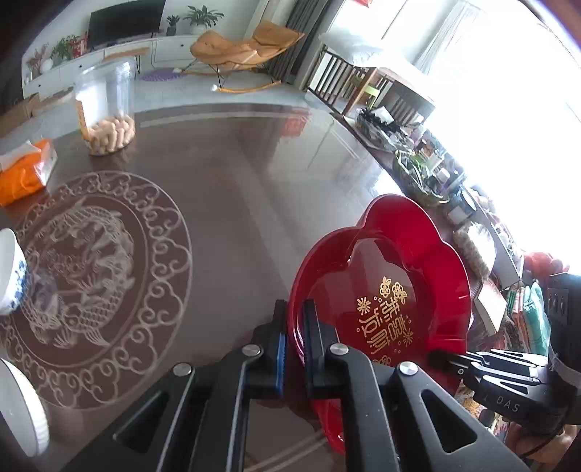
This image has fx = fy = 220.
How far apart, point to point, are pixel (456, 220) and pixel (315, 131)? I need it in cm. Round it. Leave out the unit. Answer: 59
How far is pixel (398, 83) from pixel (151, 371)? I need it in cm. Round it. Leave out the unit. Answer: 354
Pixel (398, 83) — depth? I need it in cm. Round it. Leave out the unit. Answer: 219
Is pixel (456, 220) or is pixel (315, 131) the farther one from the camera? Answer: pixel (456, 220)
